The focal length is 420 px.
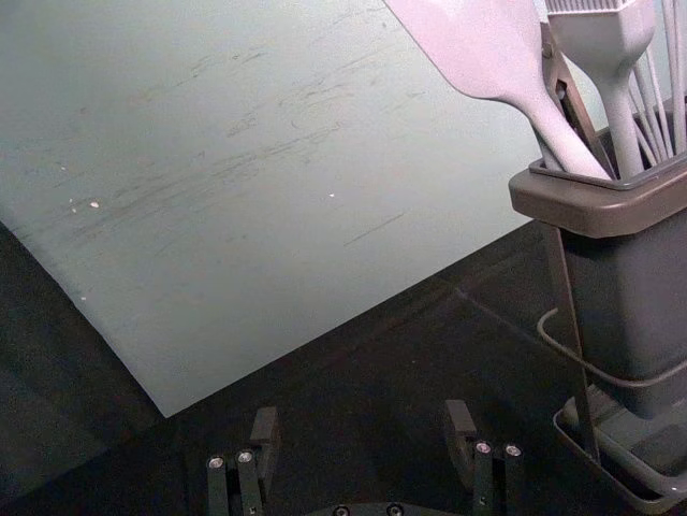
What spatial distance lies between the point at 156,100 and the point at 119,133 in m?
0.068

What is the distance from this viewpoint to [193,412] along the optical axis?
0.409 meters

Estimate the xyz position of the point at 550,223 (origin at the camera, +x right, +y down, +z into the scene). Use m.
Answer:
(0.091, -0.013, 0.187)

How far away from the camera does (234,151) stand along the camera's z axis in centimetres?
63.7

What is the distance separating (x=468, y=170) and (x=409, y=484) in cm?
61.6

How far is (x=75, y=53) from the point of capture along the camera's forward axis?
1.777 feet

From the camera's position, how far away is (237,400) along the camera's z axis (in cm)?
40.5

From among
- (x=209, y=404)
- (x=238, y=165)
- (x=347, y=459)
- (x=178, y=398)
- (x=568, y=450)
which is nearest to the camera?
(x=568, y=450)

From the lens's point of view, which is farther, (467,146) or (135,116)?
(467,146)

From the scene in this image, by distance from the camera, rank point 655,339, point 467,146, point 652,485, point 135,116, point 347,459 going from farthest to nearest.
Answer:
point 467,146 → point 135,116 → point 347,459 → point 652,485 → point 655,339

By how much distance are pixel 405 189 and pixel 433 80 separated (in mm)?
189

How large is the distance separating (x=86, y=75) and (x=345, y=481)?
1.900 feet

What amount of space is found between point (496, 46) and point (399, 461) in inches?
10.35

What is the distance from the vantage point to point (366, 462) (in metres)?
0.303

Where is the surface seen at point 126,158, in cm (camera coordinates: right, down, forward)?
(-30.9, -13.1, 59.2)

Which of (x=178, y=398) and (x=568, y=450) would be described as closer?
(x=568, y=450)

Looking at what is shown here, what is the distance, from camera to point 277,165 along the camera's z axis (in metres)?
0.664

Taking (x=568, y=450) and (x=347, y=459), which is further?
(x=347, y=459)

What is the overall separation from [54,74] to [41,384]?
40.1cm

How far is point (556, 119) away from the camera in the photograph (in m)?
0.178

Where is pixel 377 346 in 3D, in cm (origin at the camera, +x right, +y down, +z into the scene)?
(3.0, 9.0, 40.1)

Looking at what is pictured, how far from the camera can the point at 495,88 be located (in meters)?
0.172

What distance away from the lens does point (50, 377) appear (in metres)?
0.555
